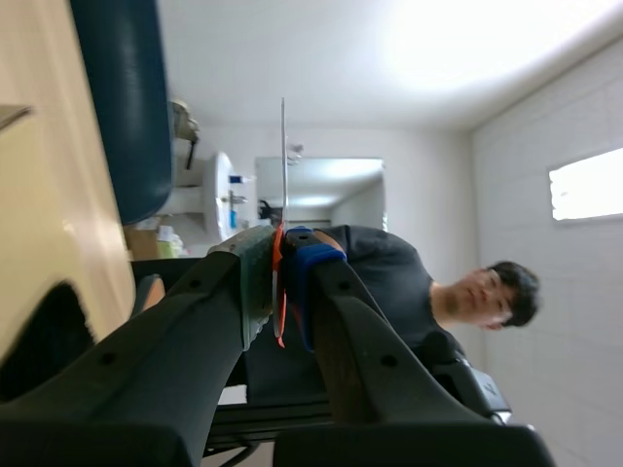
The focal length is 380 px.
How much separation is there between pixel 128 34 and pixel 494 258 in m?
2.518

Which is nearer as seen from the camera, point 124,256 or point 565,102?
point 124,256

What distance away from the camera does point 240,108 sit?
2.310 m

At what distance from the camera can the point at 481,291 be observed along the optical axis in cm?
101.3

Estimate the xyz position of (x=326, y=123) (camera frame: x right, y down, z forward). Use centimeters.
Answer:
(6.2, -72.3, 256.0)

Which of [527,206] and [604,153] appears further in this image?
[527,206]

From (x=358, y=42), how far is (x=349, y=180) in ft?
4.328

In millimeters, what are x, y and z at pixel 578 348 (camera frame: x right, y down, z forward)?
(1319, 597, 1900)

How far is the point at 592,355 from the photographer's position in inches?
71.91

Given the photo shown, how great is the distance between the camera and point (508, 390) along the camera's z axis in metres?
2.421

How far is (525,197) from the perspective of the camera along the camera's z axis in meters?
2.242

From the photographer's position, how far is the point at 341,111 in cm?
239.0

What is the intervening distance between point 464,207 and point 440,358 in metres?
1.995

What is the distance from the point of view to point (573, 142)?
188.7cm

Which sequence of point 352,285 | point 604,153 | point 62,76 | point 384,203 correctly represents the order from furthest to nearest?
point 384,203, point 604,153, point 62,76, point 352,285

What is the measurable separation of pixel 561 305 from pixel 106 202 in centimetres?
221.1

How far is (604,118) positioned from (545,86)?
44.5cm

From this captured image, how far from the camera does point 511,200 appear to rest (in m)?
2.358

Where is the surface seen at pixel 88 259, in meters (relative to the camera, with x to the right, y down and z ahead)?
(-0.277, 0.034, 0.456)

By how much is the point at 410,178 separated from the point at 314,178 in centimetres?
69.4

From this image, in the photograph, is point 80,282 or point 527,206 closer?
point 80,282

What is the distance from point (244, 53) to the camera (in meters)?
1.743

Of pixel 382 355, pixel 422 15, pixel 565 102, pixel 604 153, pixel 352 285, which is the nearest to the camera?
pixel 382 355
